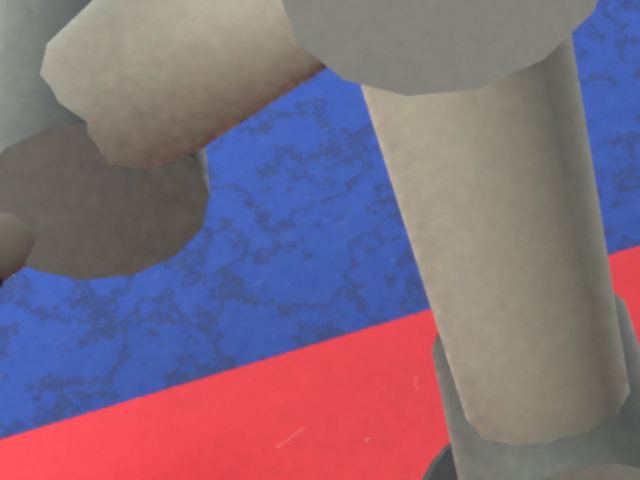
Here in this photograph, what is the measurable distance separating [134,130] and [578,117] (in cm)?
16.9

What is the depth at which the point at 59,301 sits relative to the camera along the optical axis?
2013 millimetres

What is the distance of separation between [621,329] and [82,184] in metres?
0.25

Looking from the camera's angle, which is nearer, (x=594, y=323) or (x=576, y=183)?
(x=576, y=183)

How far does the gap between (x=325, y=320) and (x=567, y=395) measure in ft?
4.48

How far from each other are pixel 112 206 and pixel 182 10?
13.8 centimetres

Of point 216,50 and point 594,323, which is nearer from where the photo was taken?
point 216,50

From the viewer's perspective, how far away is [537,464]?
632mm

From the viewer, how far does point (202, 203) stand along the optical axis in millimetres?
637

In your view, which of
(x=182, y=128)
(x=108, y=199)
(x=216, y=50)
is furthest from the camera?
(x=108, y=199)

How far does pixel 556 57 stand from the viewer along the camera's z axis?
0.49 m

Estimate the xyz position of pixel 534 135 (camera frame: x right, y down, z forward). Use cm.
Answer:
(7.0, -3.4, 50.3)

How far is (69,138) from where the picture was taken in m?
0.60

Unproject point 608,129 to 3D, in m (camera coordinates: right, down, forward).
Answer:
(0.408, -0.156, 2.183)

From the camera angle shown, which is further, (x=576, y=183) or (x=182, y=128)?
(x=182, y=128)

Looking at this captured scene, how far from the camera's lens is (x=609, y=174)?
2126mm

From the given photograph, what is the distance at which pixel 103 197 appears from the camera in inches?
24.70

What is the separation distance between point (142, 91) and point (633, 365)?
258 millimetres

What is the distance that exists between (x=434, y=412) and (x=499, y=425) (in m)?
0.20

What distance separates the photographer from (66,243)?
645 mm

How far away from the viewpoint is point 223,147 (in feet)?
7.18

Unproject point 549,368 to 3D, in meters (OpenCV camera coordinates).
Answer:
(0.089, 0.050, 0.597)

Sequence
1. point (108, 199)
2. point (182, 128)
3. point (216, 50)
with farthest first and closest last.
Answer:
point (108, 199), point (182, 128), point (216, 50)
